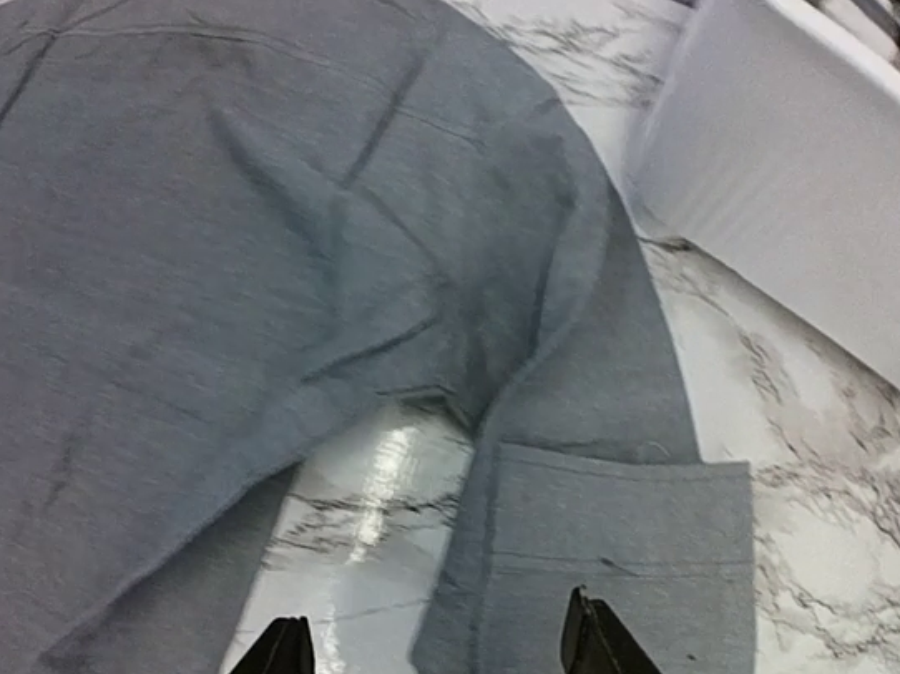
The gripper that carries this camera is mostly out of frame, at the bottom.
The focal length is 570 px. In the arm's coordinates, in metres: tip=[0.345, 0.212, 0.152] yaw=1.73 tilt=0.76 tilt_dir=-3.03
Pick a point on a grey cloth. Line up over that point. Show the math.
Grey cloth: pixel (225, 208)
Going straight down, the gripper lands at: (411, 578)
Gap right in the image ≈ -0.092 m
Gap up in the image ≈ 0.176 m
Image right, in the arm's axes = (cos(yaw), sin(yaw)) = (cos(1.73), sin(1.73)) = (-0.159, 0.987)
Image up, in the arm's axes = (-sin(yaw), cos(yaw)) = (-0.987, -0.159)
Move = gap right * image right + gap up * image up = -0.092 * (-0.159, 0.987) + 0.176 * (-0.987, -0.159) = (-0.159, -0.119) m
Target = tip + move = (0.345, 0.212) + (-0.159, -0.119) = (0.186, 0.093) m
Distance to move = sqrt((-0.159)^2 + (-0.119)^2) = 0.199 m
Lined up before moving (within 0.02 m)? 0.199 >= 0.02, so no
